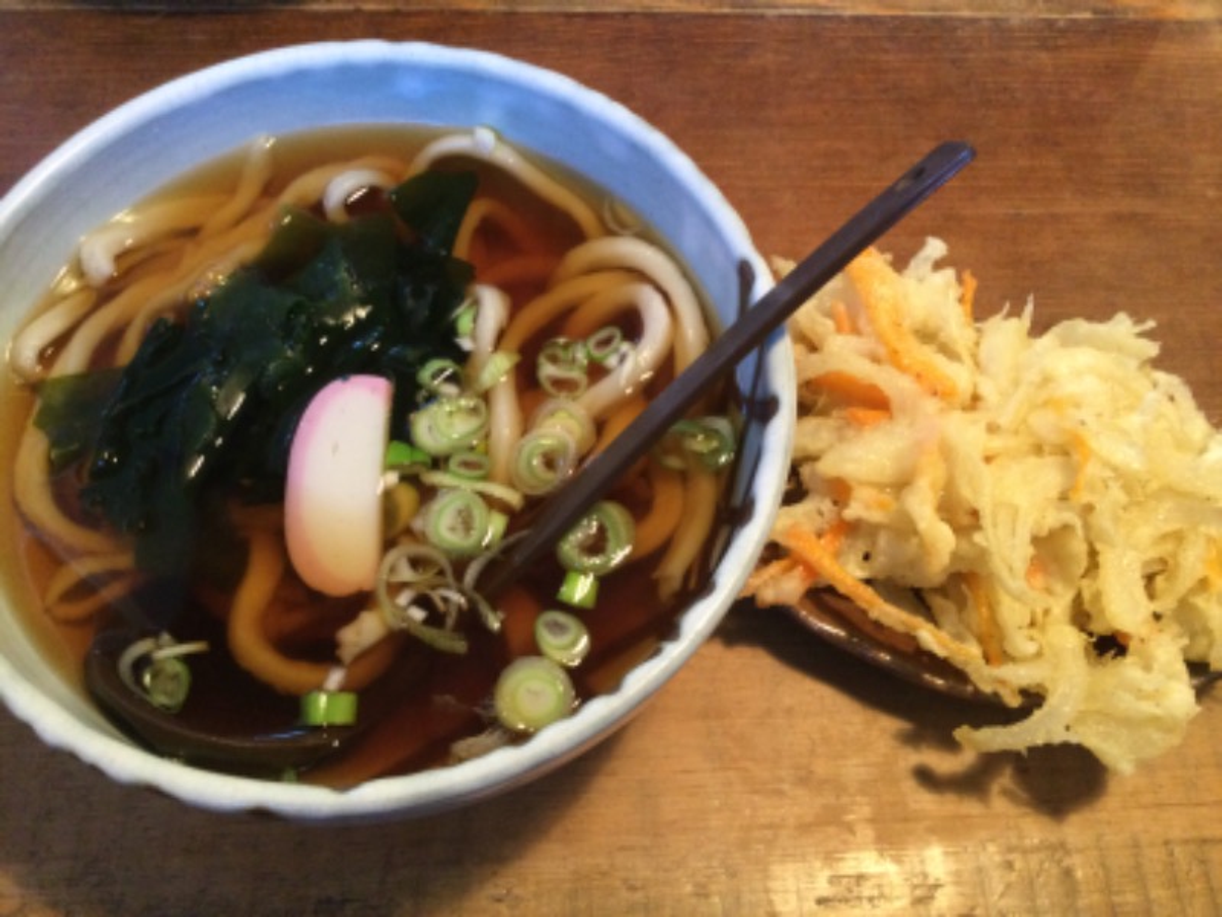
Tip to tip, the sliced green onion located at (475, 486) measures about 25 mm.
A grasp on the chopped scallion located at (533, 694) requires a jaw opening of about 17 mm.
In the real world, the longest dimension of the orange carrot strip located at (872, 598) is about 60 mm.
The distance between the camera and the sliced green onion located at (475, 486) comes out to 372 mm.
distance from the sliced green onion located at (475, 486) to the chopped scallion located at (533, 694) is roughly 54 mm
